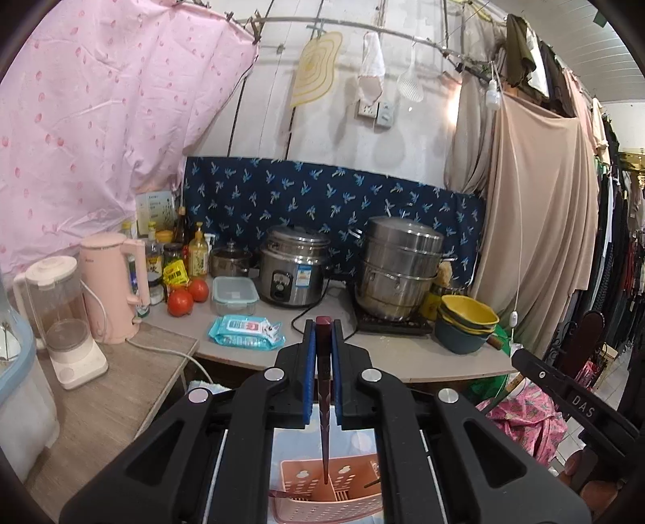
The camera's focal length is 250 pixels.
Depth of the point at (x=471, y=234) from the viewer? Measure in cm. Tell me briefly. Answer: Depth: 102.2 cm.
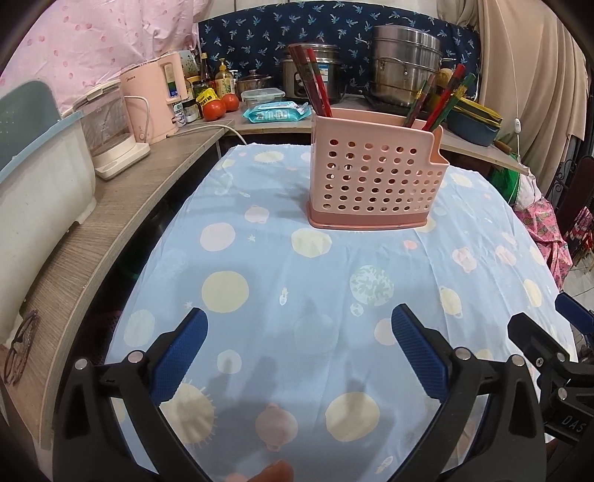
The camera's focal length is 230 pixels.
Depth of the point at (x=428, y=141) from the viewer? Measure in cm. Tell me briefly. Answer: Depth: 21.4 cm.
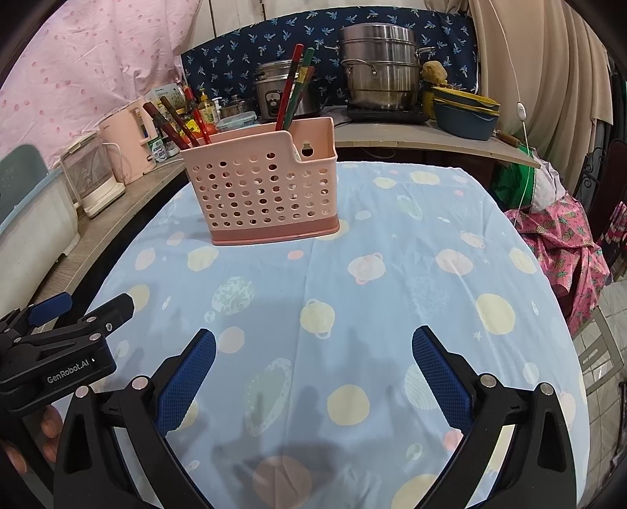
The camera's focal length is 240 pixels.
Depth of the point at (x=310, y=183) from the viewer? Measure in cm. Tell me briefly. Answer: Depth: 28.1 cm.
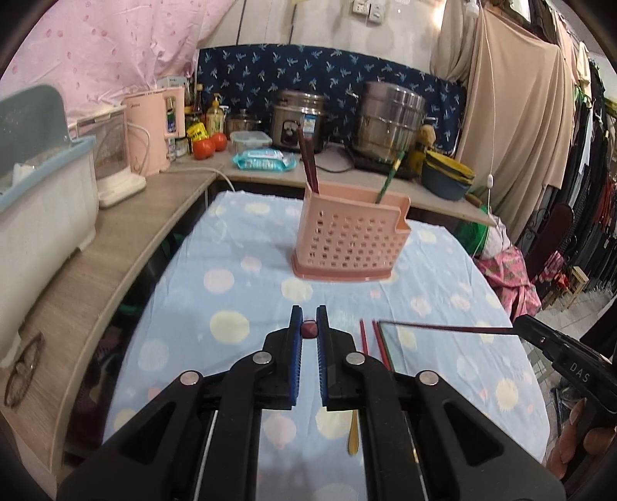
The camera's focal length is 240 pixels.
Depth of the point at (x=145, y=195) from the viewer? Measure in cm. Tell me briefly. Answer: Depth: 44.6 cm.
